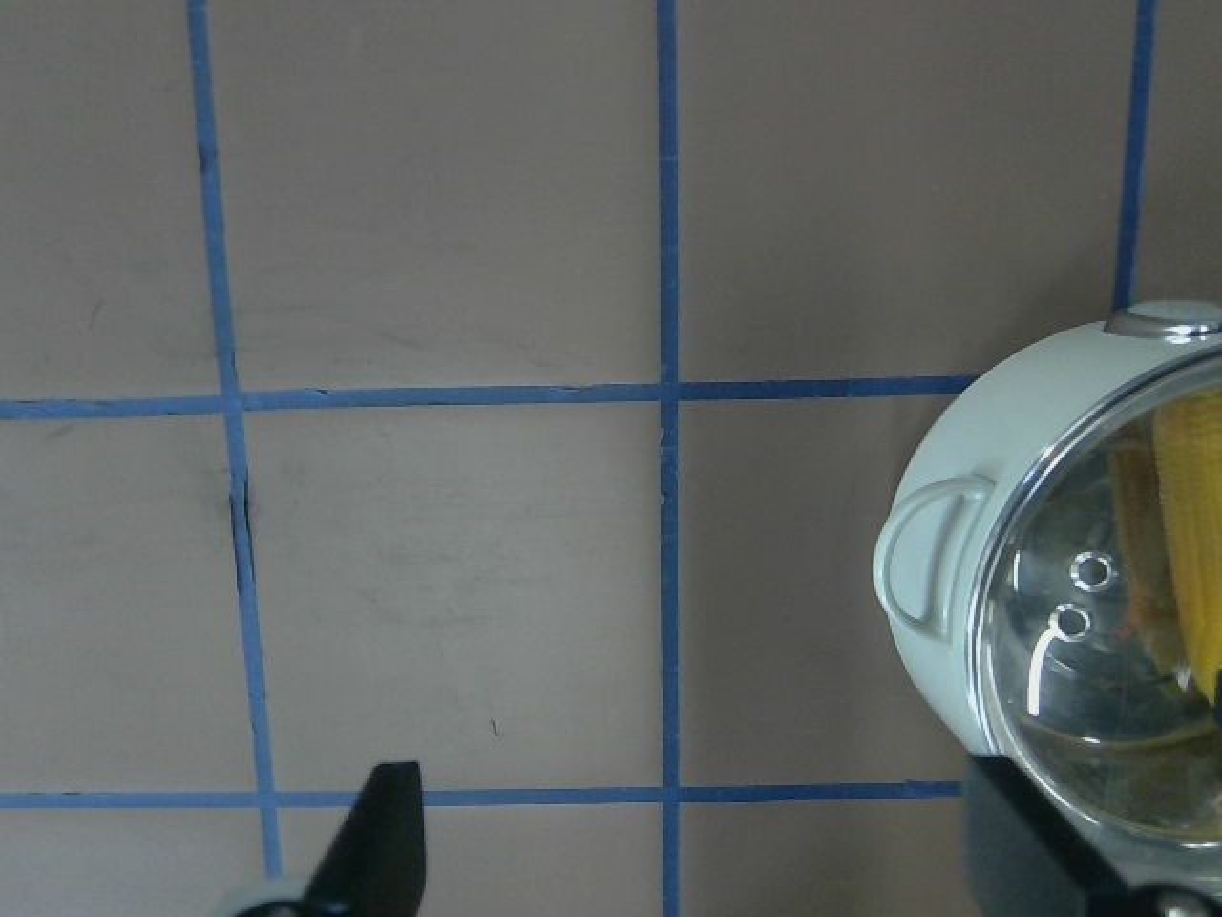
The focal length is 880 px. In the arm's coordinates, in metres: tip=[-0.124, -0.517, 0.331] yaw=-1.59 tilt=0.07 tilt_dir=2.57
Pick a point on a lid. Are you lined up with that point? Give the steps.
Lid: at (1100, 587)
Going straight down, the gripper lands at: (659, 469)
Offset right in the image ≈ 0.220 m
Offset up in the image ≈ -0.054 m
Image right, in the arm's axes = (cos(yaw), sin(yaw)) = (cos(-1.59), sin(-1.59)) = (-0.019, -1.000)
Image up, in the arm's axes = (-sin(yaw), cos(yaw)) = (1.000, -0.019)
Move = offset right * image right + offset up * image up = 0.220 * (-0.019, -1.000) + (-0.054) * (1.000, -0.019) = (-0.058, -0.219) m
Goal = tip + move = (-0.124, -0.517) + (-0.058, -0.219) = (-0.182, -0.736) m
Distance to move = sqrt((-0.058)^2 + (-0.219)^2) = 0.227 m
Lined up (within 0.02 m)? 0.227 >= 0.02, so no
